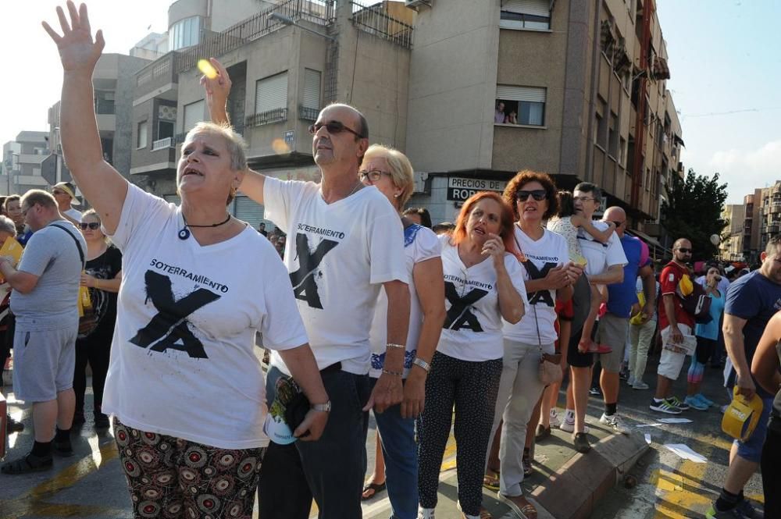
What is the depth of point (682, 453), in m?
5.141
